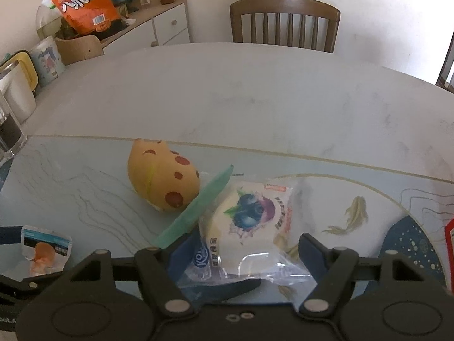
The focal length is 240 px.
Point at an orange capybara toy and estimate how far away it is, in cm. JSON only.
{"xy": [160, 175], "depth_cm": 16.5}
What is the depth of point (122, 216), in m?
0.198
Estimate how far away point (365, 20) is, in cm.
76.2
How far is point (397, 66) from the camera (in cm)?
87.8
